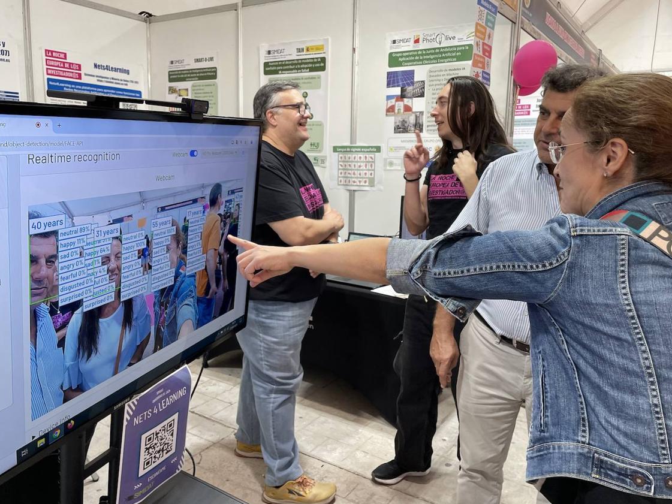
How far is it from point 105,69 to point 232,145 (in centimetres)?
325

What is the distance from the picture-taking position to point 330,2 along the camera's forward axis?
3.20 m

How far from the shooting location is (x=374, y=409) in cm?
283

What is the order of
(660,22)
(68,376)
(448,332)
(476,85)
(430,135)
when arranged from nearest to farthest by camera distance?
(68,376) → (448,332) → (476,85) → (430,135) → (660,22)

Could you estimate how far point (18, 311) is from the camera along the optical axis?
0.67 meters

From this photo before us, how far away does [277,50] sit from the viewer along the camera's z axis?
3453 mm

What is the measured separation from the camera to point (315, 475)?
224cm

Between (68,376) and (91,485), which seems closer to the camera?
(68,376)

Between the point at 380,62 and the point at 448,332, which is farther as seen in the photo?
the point at 380,62

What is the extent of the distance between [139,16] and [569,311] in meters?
4.19

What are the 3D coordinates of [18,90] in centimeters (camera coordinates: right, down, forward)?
(-196, -100, 319)

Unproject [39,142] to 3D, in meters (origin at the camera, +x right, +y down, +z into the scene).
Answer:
(-0.38, -0.14, 0.67)

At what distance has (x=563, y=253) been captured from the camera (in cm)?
75

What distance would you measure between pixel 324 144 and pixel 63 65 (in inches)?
71.8

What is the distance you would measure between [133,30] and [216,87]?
851 mm

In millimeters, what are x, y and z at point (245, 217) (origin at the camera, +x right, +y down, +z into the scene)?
(-214, -83, 1215)

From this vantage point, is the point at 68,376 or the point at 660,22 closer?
the point at 68,376

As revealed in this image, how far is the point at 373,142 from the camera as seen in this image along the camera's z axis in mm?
3201

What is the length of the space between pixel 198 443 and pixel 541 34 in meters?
3.30

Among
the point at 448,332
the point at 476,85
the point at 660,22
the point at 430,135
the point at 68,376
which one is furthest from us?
the point at 660,22

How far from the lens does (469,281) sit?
807 mm

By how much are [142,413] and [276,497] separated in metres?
1.27

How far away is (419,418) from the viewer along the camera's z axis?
2143 millimetres
